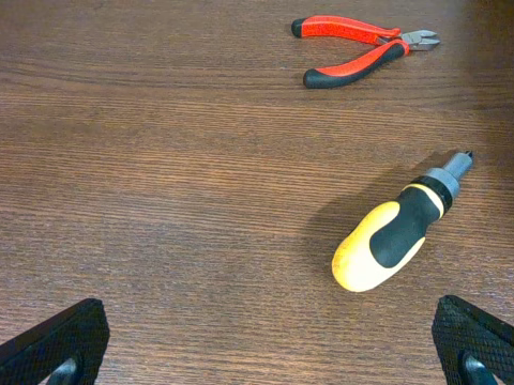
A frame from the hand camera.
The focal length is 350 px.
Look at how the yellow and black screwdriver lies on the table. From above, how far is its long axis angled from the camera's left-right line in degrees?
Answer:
43
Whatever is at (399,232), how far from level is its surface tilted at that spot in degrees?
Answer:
14
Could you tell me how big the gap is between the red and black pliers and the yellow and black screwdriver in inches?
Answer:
3.2
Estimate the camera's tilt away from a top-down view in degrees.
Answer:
28
